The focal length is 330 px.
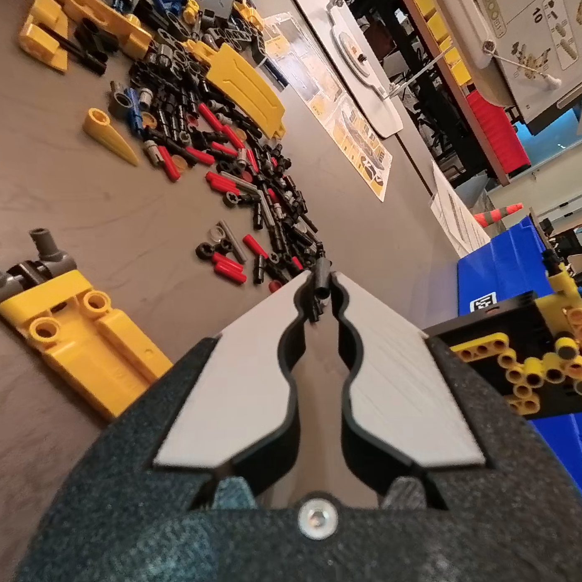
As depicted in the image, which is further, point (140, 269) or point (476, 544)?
point (140, 269)

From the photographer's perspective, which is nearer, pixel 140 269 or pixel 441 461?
pixel 441 461

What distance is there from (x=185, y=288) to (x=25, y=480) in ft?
0.259

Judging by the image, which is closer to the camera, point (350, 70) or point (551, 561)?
point (551, 561)

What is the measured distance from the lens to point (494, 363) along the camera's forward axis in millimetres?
152

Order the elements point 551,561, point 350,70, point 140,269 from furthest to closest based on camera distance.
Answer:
point 350,70
point 140,269
point 551,561

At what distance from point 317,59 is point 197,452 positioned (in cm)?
43.0

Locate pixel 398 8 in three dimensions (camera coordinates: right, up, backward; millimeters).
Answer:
(487, 1248, -1504)

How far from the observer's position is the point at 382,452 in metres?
0.065

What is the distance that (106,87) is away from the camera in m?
0.166

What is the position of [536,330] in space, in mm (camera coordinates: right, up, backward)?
(115, -19, -143)

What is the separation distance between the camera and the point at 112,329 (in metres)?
0.115

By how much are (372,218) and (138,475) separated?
29.2 cm

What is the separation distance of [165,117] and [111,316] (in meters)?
0.111

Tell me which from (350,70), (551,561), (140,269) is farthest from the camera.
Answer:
(350,70)

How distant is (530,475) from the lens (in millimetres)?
56

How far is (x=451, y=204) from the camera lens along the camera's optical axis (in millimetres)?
588

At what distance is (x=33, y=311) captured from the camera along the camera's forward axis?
0.103m

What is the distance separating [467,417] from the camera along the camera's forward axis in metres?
0.068

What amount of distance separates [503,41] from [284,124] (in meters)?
0.266

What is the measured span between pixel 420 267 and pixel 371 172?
11.6cm

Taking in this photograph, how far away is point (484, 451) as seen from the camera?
0.061 metres

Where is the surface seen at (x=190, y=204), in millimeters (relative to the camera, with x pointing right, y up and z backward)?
(-47, 41, -170)
